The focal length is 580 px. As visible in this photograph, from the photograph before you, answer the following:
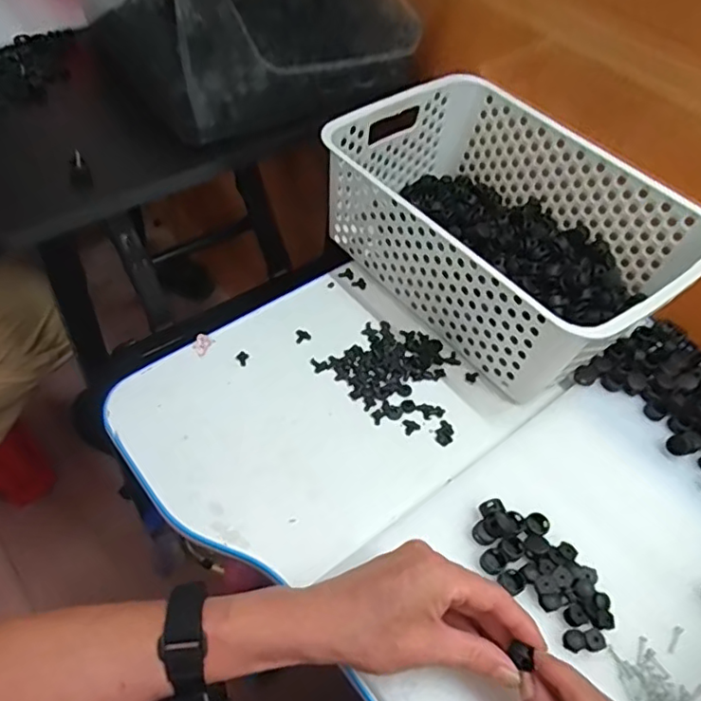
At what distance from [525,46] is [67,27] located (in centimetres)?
48.9

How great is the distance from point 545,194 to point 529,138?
57 millimetres

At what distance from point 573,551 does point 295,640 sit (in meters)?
0.215

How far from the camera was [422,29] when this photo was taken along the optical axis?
0.622 metres

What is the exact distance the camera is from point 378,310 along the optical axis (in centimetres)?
57.3

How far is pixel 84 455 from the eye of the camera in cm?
102.3

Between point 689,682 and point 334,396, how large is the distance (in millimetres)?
315

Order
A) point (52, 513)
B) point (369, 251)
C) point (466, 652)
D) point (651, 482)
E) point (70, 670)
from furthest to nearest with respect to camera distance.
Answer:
point (52, 513) > point (369, 251) > point (651, 482) > point (466, 652) > point (70, 670)

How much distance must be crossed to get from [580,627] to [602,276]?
32.1 centimetres

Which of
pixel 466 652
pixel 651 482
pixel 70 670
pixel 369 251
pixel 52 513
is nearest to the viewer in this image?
pixel 70 670

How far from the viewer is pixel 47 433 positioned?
3.274 ft

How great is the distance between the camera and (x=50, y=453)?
1014 millimetres

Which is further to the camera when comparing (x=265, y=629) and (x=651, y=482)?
(x=651, y=482)

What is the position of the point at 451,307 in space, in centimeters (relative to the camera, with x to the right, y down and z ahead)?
(8.5, -3.5, 52.9)

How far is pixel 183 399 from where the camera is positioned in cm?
48.1

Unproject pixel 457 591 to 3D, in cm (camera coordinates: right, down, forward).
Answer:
(6.1, 14.0, 33.4)

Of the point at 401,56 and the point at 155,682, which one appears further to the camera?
the point at 401,56

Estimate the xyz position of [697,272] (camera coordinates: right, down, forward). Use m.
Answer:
(0.263, -0.056, 0.491)

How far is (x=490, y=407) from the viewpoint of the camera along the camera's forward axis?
1.699 feet

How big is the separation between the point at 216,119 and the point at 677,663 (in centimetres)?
55.2

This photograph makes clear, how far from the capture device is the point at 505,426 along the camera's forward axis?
0.504 meters

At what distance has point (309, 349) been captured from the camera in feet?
1.749

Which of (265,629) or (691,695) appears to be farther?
(691,695)
